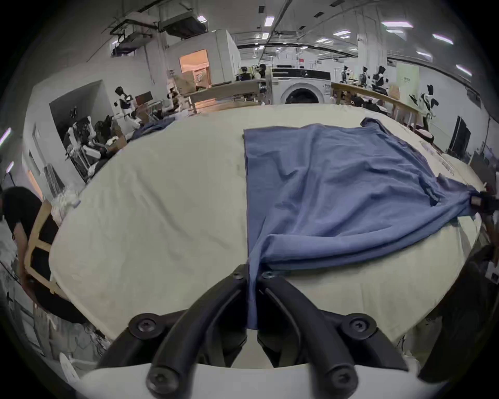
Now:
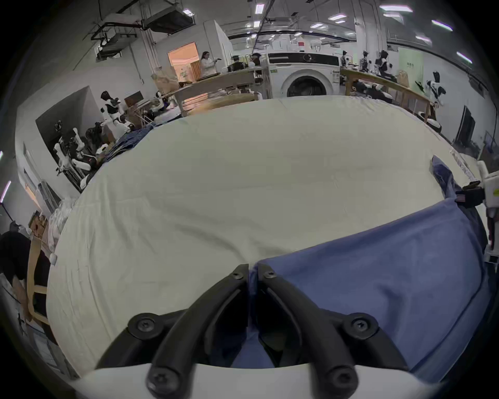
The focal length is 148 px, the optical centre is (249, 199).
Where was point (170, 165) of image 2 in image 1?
[203, 134]
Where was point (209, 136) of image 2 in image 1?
[227, 122]
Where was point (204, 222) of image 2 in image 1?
[231, 149]
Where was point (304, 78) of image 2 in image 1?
[301, 90]
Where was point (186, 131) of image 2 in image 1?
[209, 120]
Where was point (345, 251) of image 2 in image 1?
[298, 150]
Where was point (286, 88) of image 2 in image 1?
[284, 98]
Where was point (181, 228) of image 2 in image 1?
[218, 152]
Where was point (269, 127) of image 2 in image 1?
[267, 119]
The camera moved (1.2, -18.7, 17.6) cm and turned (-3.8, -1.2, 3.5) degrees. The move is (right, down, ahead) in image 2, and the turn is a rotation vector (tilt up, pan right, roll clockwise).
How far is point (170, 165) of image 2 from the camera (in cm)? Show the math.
Match in image 1: (203, 134)
Lens distortion: too large to triangulate
Depth by eye ~ 32.2 cm
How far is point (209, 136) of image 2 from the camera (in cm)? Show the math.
Match in image 1: (227, 122)
Lens distortion: too large to triangulate
Depth by eye ~ 39.2 cm
